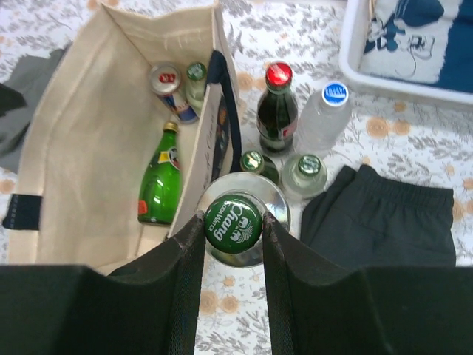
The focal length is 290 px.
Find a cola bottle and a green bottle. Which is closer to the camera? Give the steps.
Cola bottle: pixel (278, 111), depth ≈ 35.5 cm
Green bottle: pixel (161, 177), depth ≈ 48.9 cm
Depths: 35.5 < 48.9
Answer: cola bottle
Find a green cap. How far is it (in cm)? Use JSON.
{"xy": [195, 74], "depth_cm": 38.9}
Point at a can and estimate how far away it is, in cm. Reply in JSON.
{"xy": [169, 81], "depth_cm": 43.2}
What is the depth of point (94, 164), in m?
0.404
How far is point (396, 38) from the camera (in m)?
0.478
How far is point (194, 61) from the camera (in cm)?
39.4
